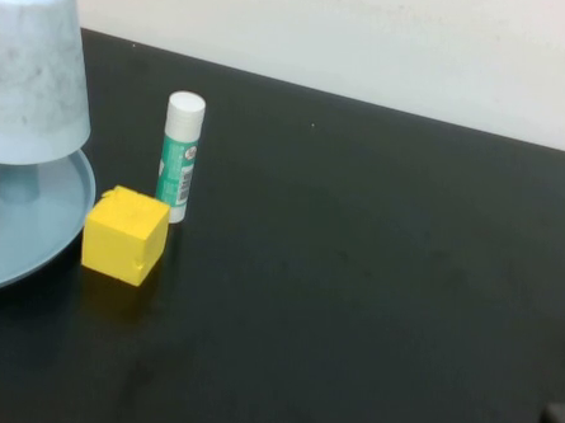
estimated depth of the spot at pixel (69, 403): 315 mm.
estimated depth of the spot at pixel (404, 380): 368 mm.
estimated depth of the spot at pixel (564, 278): 459 mm.
